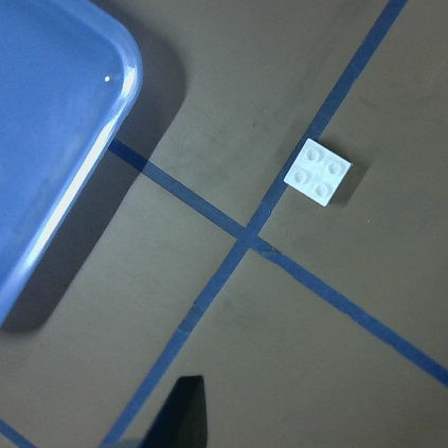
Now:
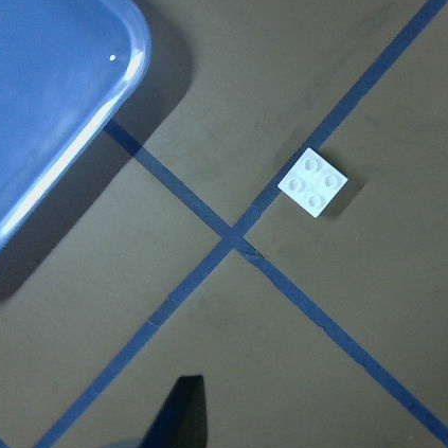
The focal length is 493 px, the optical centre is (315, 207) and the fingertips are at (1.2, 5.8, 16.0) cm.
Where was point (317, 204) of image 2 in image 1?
[324, 193]
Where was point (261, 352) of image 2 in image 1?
[290, 345]
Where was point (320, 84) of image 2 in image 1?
[311, 74]
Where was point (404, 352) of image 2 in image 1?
[430, 326]
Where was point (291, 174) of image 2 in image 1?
[295, 166]
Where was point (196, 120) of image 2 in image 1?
[196, 127]
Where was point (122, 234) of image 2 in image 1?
[141, 249]
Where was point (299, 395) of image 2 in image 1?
[334, 382]
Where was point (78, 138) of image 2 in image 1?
[86, 160]
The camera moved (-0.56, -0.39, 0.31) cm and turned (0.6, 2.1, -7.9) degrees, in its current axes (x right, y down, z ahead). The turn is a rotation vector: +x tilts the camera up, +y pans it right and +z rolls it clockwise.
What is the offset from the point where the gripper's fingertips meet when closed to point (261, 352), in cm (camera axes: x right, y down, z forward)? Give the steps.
In image 1: (290, 345)
Lens distortion: small
With the camera's turn undone = (290, 345) rotated by (-0.6, -2.1, 7.9) degrees = (253, 345)
Disparity in x = 253 − 261 = -8 px, too small to triangulate
Depth by eye ≈ 33.6 cm
Right of the camera = (x − centre x) × depth / focal length = (261 − 315) × 33.6 / 493 = -3.7 cm
Down from the camera = (y − centre y) × depth / focal length = (352 − 207) × 33.6 / 493 = 9.9 cm
From the fingertips = (right, down, depth) − fingertips = (-3.7, 9.9, 33.6) − (1.2, 5.8, 16.0) = (-4.9, 4.1, 17.6) cm
Between the fingers? no
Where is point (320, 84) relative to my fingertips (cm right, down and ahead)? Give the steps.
In image 1: (311, 74)
Lens distortion: small
With the camera's turn undone = (311, 74) rotated by (-0.6, -2.1, 7.9) degrees = (311, 79)
Disparity in x = 311 − 320 = -9 px, too small to triangulate
Depth by eye ≈ 32.0 cm
Right of the camera = (x − centre x) × depth / focal length = (320 − 315) × 32.0 / 493 = 0.3 cm
Down from the camera = (y − centre y) × depth / focal length = (84 − 207) × 32.0 / 493 = -8.0 cm
From the fingertips = (right, down, depth) − fingertips = (0.3, -8.0, 32.0) − (1.2, 5.8, 16.0) = (-0.9, -13.8, 16.0) cm
Between the fingers? no
